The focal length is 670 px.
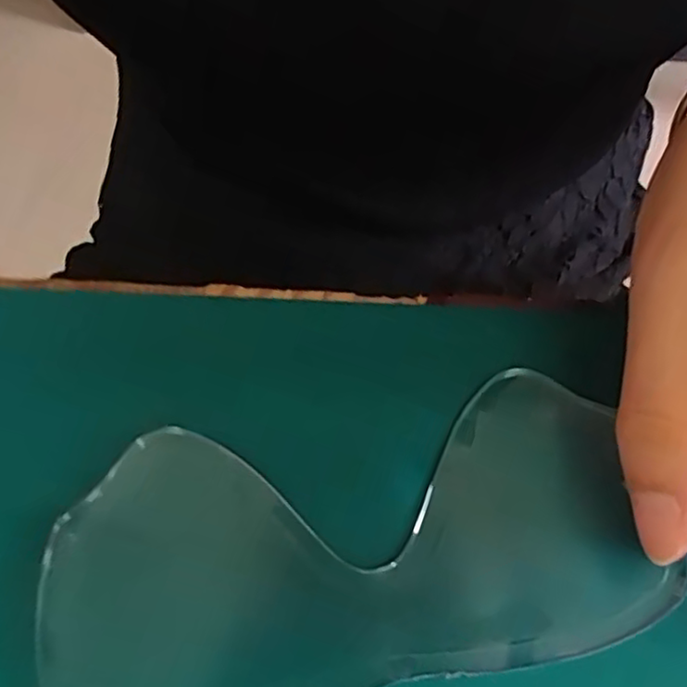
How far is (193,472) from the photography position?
0.16 meters

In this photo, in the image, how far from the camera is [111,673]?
0.13 m

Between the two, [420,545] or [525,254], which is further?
[525,254]

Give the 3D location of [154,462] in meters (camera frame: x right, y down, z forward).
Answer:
(-0.044, 0.028, 0.158)

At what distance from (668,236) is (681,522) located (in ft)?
0.19

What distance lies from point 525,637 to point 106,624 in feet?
0.29

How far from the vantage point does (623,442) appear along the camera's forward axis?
13.5 cm

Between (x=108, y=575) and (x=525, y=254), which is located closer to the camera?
(x=108, y=575)

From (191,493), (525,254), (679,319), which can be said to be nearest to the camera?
(679,319)

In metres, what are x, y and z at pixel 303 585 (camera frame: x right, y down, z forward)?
(-0.009, 0.052, 0.142)

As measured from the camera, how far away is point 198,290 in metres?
0.19

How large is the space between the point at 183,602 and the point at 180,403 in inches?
2.03

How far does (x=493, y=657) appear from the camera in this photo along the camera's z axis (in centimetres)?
13.0

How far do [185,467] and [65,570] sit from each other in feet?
0.11

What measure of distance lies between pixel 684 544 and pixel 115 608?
11.8 cm

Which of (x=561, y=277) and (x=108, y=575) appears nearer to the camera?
(x=108, y=575)

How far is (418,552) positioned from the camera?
0.14 m

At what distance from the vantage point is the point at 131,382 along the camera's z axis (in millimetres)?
182

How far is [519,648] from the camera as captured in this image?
0.429 feet

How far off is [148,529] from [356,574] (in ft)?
0.16

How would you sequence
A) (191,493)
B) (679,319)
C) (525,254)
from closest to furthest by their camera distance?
(679,319)
(191,493)
(525,254)

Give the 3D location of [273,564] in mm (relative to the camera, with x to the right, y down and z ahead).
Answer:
(-15, 48, 144)

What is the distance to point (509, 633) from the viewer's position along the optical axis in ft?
0.43
